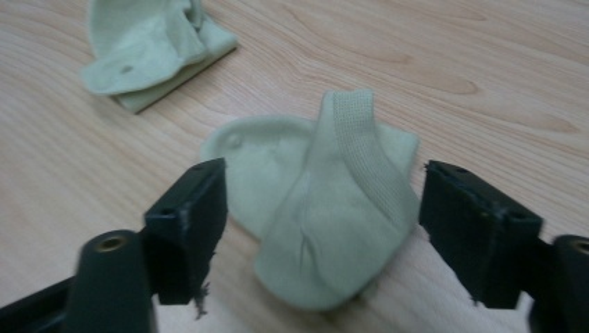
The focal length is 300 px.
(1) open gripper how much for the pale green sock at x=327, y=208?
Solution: 3.3 inches
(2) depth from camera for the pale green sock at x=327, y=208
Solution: 4.9 inches
